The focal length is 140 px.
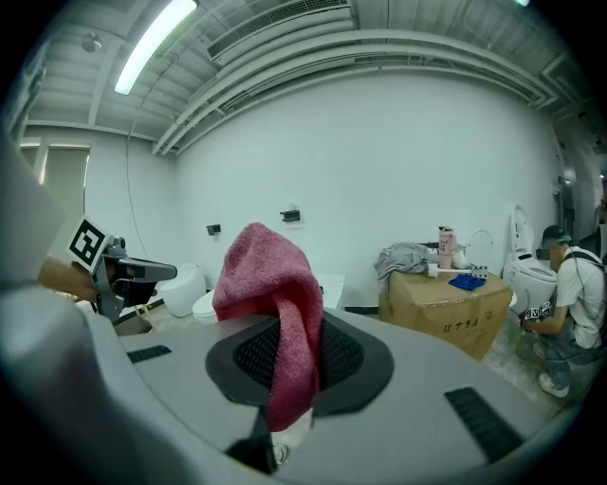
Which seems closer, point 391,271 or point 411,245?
point 391,271

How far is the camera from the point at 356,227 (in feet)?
3.965

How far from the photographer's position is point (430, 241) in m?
1.026

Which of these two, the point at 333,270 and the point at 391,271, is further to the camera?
the point at 333,270

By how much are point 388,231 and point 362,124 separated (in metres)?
0.988

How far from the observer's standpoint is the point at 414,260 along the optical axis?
2.372ft

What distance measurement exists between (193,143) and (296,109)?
173.6cm

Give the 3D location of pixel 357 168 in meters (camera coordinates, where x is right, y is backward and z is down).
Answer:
(0.432, -1.123, -0.605)

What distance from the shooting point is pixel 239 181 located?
1.481 meters

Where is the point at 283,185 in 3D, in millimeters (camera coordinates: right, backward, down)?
(-231, -1342, -522)

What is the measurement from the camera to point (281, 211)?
1.317 metres

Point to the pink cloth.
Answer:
[268, 278]

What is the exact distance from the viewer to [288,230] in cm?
140.1

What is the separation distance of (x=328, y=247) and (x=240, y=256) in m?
1.253

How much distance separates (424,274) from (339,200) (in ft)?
2.816

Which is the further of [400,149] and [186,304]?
[186,304]

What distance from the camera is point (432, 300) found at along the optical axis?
43.3cm

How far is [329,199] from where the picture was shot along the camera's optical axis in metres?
1.237
